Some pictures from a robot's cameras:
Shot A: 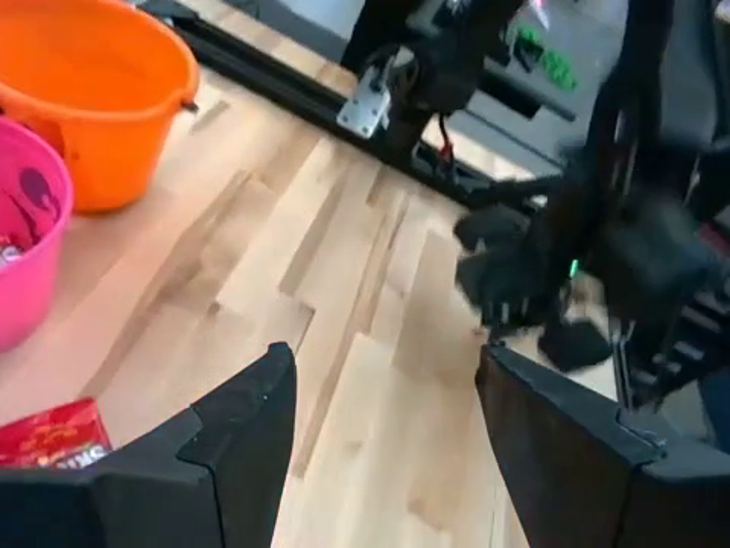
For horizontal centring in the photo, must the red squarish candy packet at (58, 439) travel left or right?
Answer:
right
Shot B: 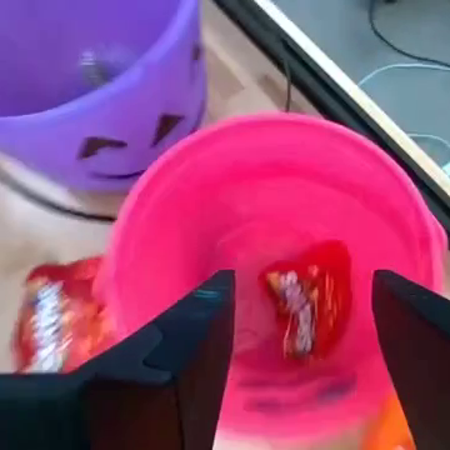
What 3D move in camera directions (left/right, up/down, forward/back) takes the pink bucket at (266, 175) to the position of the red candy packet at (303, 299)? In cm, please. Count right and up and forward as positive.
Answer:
[2.3, -7.7, 2.3]
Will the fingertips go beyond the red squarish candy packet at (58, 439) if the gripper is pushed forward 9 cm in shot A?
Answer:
No.
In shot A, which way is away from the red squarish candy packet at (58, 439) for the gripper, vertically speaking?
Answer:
up
